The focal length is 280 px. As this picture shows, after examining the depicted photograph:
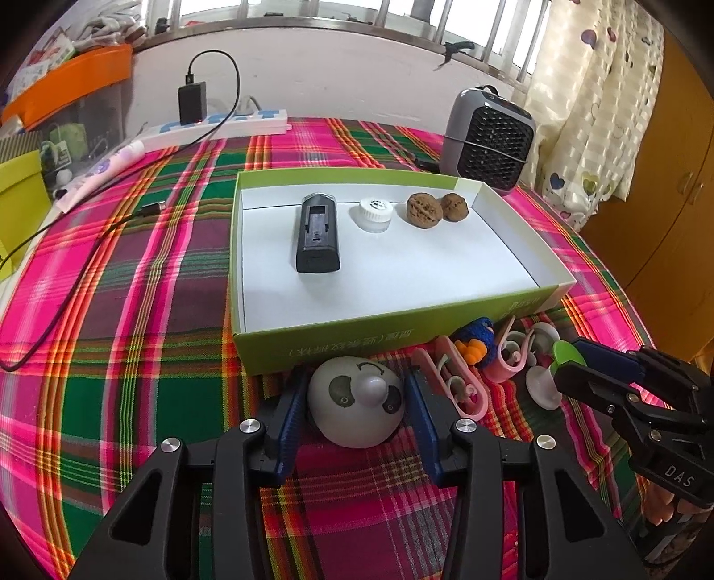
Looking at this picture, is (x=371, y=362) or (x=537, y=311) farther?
(x=537, y=311)

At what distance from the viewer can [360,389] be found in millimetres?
106

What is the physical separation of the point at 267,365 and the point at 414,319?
0.070 metres

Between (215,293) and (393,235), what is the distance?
138mm

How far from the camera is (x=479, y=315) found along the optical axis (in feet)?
0.468

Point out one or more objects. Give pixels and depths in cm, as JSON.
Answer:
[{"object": "grey heater", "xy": [489, 138], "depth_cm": 25.0}, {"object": "blue-orange knitted toy", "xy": [478, 344], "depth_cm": 13.6}, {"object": "white cap", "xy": [375, 214], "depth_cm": 19.5}, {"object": "power strip", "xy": [227, 129], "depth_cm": 30.7}, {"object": "white suction cup", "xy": [542, 388], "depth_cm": 12.9}, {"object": "green box", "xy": [357, 335], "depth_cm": 11.9}]

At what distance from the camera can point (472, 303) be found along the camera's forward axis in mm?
129

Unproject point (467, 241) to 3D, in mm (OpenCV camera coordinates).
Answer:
(99, -55, 227)

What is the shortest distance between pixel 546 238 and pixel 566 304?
12.3 cm

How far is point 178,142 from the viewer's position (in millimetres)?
290

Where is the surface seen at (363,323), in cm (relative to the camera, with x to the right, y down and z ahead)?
(0.3, 0.8, 11.3)

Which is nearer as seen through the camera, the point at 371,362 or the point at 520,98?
the point at 371,362

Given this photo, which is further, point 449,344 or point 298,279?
point 298,279

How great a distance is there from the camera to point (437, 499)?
3.90 inches

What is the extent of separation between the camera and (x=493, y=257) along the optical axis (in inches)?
8.71

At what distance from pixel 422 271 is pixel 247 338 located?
133mm

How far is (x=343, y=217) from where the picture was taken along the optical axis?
213mm

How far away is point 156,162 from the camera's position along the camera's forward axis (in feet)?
0.830
